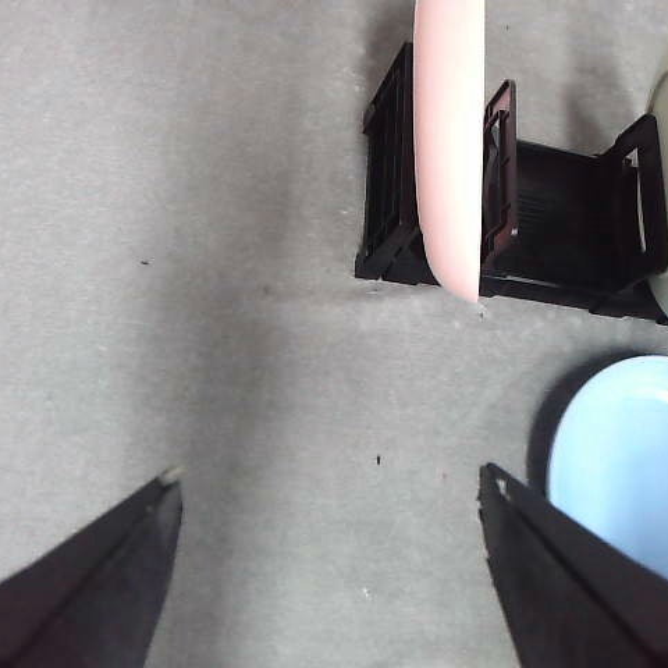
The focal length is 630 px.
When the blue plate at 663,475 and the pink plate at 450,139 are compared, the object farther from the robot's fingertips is the blue plate.
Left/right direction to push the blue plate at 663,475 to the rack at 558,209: left.
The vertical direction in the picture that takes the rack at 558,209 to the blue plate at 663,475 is down.
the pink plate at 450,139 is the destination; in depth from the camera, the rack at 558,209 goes closer
